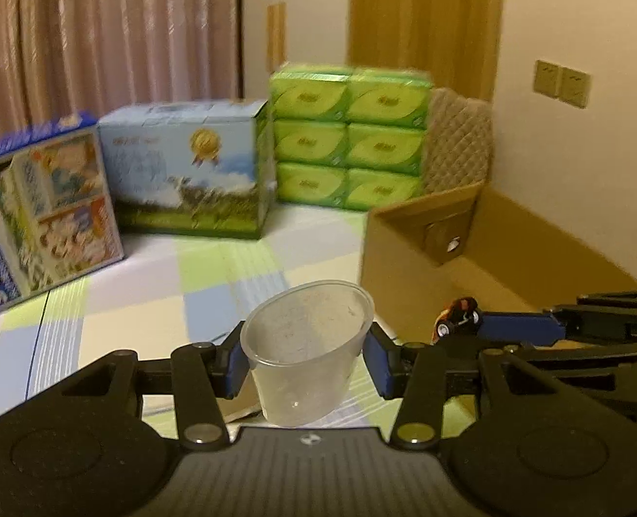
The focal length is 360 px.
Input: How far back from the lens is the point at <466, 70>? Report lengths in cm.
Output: 80
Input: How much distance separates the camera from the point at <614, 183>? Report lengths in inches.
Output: 25
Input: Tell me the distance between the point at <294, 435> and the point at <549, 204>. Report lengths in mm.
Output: 1008
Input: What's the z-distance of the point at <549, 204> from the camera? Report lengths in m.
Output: 0.83
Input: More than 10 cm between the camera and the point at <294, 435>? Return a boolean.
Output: False
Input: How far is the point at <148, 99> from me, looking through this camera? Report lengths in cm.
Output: 119
